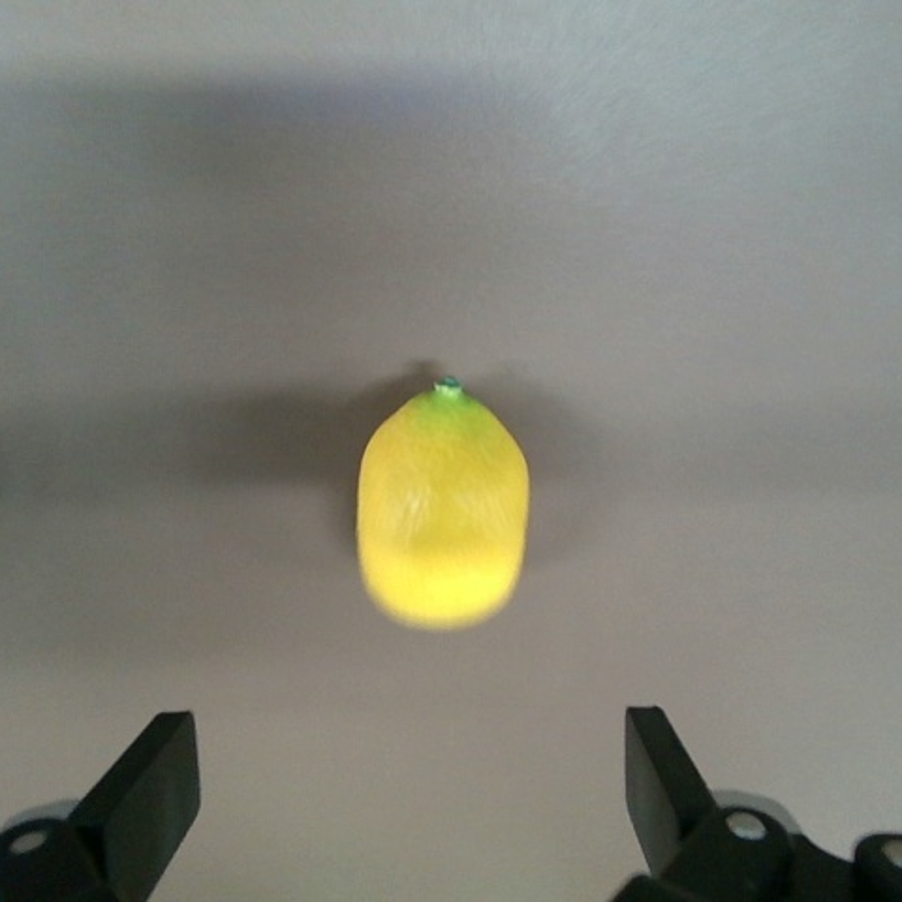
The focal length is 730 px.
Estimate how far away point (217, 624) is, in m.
0.335
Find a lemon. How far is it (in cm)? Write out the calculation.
Location: (440, 504)
Opposite edges: (356, 504), (528, 504)
Apparent size = 528 - 356 = 172 px
Real size ≈ 5.9 cm
Distance = focal length · real size / apparent size = 730 · 5.9 / 172 = 25.0 cm
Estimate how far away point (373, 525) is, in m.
0.245
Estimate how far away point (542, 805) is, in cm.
39.0
